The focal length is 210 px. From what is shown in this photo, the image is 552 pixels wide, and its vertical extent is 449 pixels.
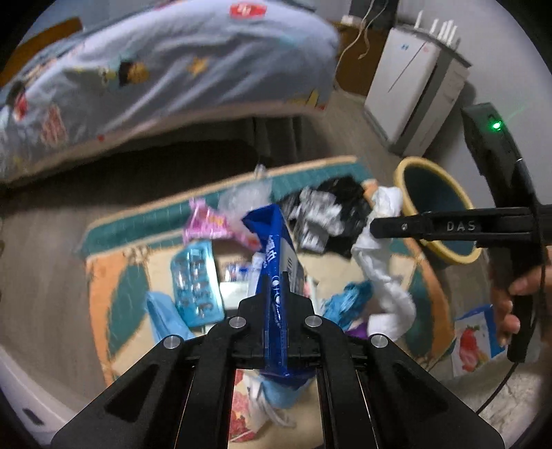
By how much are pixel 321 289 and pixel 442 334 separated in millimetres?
227

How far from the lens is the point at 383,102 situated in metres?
0.808

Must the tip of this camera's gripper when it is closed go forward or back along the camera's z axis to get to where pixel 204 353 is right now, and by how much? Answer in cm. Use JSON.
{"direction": "back", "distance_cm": 7.2}

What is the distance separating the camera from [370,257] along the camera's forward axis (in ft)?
0.648

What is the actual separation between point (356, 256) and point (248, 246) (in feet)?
0.408

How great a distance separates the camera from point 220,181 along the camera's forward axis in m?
0.635

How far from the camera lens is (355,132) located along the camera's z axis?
0.890 metres

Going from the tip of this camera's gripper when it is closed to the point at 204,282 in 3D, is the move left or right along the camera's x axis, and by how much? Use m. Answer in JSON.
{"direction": "left", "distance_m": 0.081}

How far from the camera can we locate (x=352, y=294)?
0.723 feet

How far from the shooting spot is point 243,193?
271 mm

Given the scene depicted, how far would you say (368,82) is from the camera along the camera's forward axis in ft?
3.474

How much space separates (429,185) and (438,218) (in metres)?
0.442

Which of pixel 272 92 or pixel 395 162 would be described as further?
pixel 395 162

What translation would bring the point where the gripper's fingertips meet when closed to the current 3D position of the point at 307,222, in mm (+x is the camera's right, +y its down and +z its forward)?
(40, -42, 138)

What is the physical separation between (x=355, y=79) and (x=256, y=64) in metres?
1.151

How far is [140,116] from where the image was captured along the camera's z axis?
1.209 feet

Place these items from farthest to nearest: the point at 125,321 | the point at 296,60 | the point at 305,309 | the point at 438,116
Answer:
1. the point at 438,116
2. the point at 296,60
3. the point at 125,321
4. the point at 305,309

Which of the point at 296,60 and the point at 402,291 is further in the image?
the point at 296,60

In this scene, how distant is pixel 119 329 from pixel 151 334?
0.052m

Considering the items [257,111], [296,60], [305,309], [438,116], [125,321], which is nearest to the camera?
[305,309]

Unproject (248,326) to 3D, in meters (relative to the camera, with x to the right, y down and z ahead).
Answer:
(-0.011, 0.037, 0.074)

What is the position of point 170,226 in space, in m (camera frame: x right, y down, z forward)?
(-0.151, -0.002, 0.278)

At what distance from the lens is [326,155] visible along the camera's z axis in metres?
0.763

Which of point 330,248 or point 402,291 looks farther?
point 330,248

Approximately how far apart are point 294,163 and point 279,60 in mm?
337

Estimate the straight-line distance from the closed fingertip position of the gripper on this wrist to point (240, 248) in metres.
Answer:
0.153

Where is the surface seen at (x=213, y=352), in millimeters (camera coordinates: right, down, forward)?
(-21, 41, 59)
